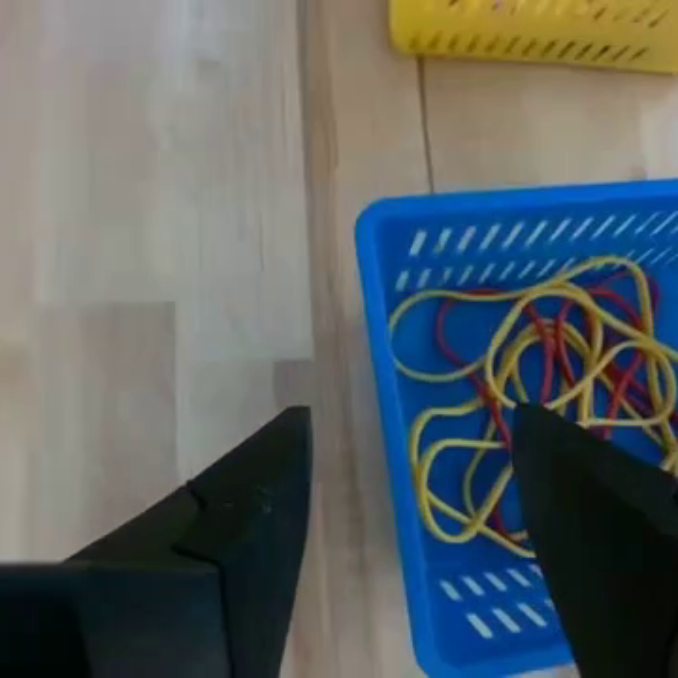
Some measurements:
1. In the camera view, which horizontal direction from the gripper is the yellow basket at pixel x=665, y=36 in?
Right
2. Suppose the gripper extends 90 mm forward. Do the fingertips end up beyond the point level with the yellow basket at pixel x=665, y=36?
No
